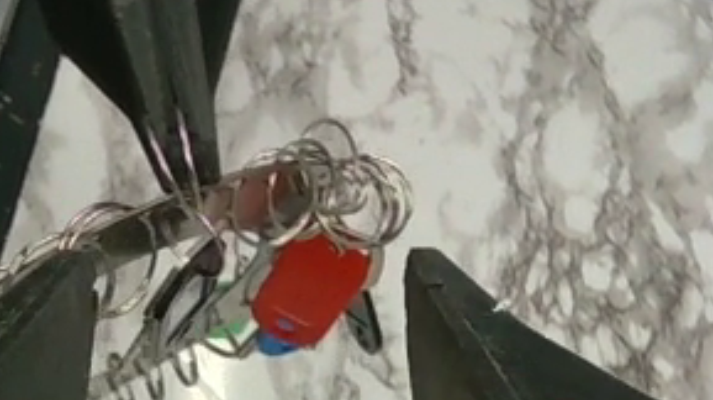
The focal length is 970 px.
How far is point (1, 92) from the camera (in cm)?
58.5
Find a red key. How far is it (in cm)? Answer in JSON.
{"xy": [314, 282], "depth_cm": 20.7}
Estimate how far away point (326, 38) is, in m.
0.672
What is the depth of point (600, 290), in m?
0.612
